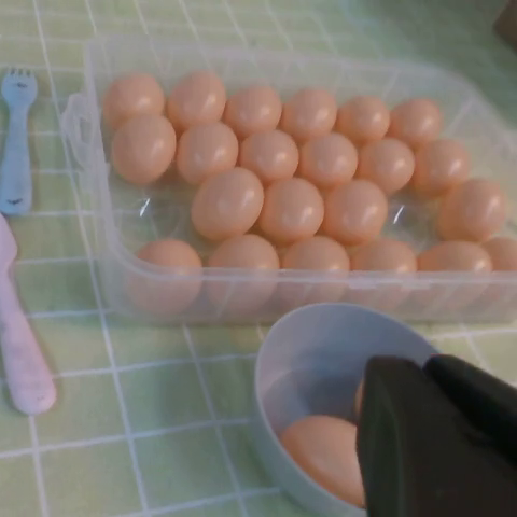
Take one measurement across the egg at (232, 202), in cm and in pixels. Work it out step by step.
Actual size ≈ 4.8 cm
Opposite edges: (191, 216), (262, 192)
Apparent size = √((262 − 191)² + (216 − 192)²) = 75 px
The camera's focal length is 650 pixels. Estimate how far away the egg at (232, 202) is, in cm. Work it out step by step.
Depth = focal length × actual size / apparent size = 650 × 4.8 / 75 = 41.6 cm
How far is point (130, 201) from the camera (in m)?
0.45
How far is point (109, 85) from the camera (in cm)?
46.8
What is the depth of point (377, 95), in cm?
52.5
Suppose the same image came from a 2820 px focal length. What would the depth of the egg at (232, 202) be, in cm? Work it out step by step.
Depth = focal length × actual size / apparent size = 2820 × 4.8 / 75 = 180.5 cm
